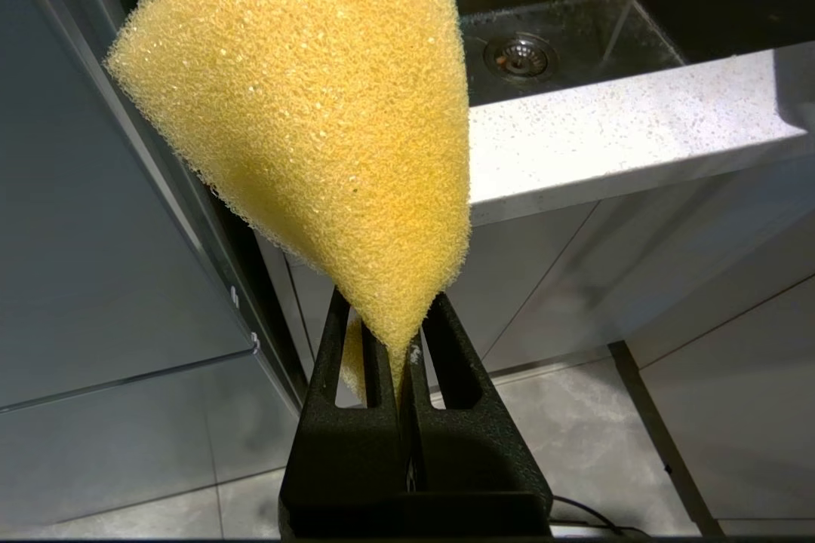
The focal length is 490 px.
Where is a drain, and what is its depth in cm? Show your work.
Pixel: (520, 57)
Endpoints: (484, 58), (557, 58)
Apparent span = 557 - 484 = 73 px
True span: about 11.4 cm
Distance = focal length * true span / apparent span = 490 * 11.4 / 73 = 76.5 cm
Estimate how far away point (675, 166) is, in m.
0.417
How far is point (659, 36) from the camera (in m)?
0.756
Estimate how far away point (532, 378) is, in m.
1.168
